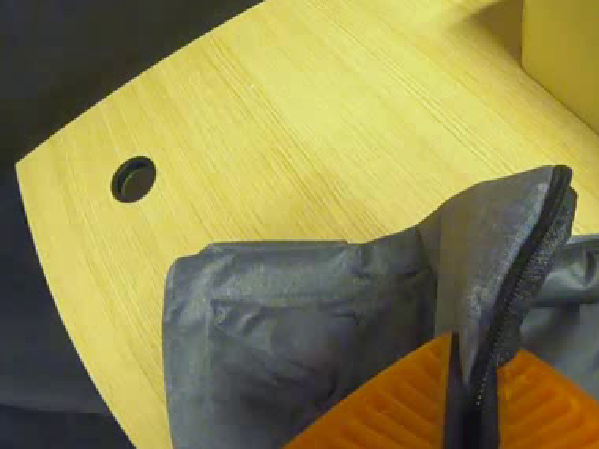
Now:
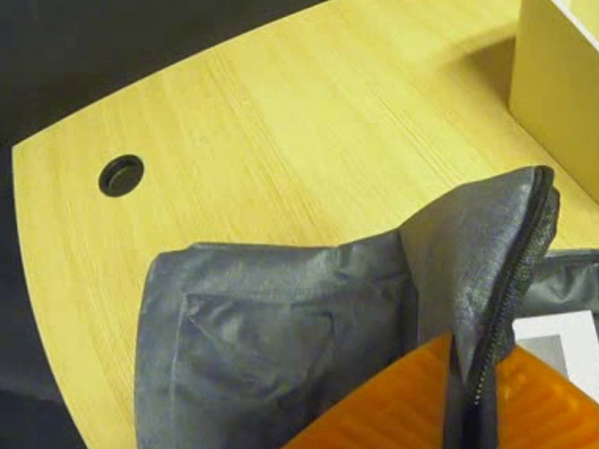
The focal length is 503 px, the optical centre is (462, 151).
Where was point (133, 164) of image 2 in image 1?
[143, 166]
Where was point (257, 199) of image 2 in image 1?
[280, 184]
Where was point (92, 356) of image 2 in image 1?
[131, 365]
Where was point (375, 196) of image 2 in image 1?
[399, 169]
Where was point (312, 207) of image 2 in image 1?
[336, 187]
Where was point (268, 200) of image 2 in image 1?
[292, 185]
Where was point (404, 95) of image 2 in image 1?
[414, 62]
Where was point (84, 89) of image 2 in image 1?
[81, 92]
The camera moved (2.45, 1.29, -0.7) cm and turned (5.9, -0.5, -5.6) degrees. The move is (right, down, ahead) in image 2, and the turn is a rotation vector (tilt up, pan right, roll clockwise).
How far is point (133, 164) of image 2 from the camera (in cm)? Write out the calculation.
Match in image 1: (143, 166)
Lens distortion: too large to triangulate
Depth by eye ~ 46.8 cm
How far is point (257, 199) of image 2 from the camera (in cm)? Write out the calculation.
Match in image 1: (280, 184)
Lens distortion: too large to triangulate
Depth by eye ~ 45.1 cm
